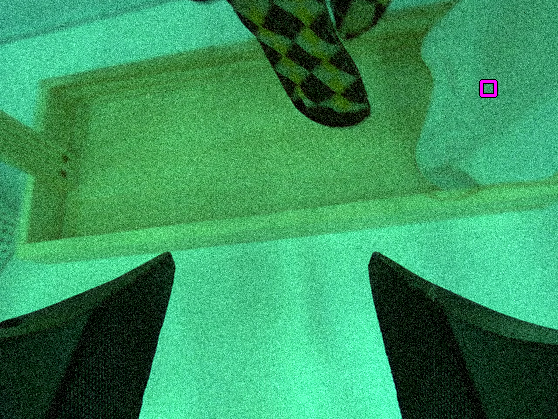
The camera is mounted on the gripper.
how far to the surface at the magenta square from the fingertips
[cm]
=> 27.3
